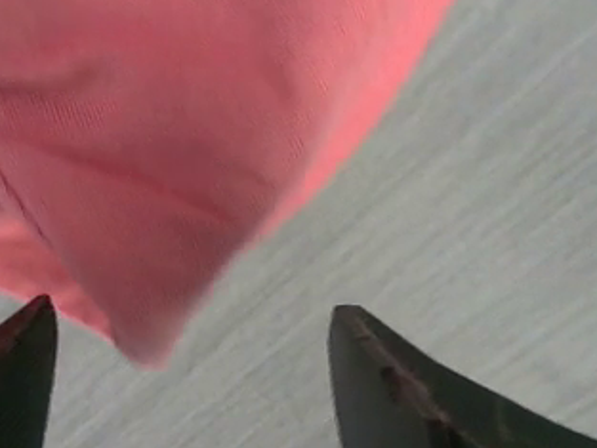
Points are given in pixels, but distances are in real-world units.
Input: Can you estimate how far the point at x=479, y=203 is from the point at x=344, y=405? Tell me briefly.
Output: Around 88 millimetres.
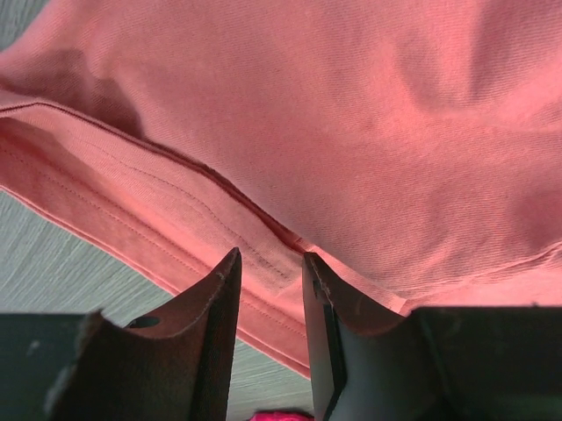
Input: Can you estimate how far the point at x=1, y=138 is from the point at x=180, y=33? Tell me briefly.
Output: Around 84 millimetres.
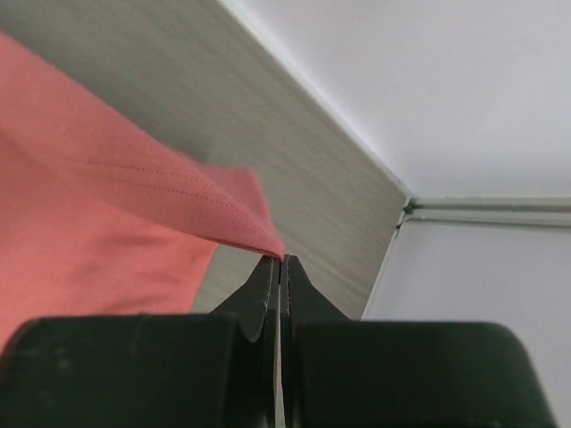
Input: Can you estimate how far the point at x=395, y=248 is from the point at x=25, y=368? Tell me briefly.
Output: Around 519 millimetres.
